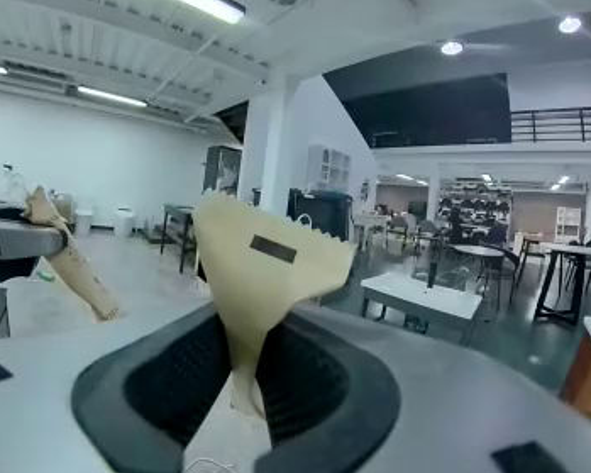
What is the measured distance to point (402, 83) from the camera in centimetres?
708.7

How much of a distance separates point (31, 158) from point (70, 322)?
3.946 metres

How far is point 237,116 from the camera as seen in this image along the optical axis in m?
4.218

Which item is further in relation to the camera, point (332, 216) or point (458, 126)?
point (458, 126)

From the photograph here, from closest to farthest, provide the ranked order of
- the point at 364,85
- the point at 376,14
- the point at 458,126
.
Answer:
the point at 376,14 < the point at 458,126 < the point at 364,85

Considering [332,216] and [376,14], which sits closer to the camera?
[376,14]

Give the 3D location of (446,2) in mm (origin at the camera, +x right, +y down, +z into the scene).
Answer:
(1240, -1614, 1307)

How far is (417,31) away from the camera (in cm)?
153.8

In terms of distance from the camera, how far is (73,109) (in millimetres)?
3333

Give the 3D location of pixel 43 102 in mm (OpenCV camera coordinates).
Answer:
(-4692, -2250, 2881)

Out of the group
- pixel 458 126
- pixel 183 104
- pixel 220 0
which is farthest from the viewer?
pixel 458 126

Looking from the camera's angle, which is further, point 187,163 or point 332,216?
point 187,163

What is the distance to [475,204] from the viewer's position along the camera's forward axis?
6.386 metres

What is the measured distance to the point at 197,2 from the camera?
47.10 inches

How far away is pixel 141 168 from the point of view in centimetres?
463.1

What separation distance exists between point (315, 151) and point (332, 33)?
2.348 m

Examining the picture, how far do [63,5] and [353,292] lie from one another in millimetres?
4256

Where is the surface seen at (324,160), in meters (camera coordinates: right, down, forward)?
(0.529, -1.303, 4.345)

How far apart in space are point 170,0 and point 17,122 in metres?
4.191

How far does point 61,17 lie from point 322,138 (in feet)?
14.354

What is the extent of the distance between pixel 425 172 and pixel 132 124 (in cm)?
776.6

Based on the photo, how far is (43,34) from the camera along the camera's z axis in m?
1.539

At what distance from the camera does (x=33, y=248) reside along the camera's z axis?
0.524 ft
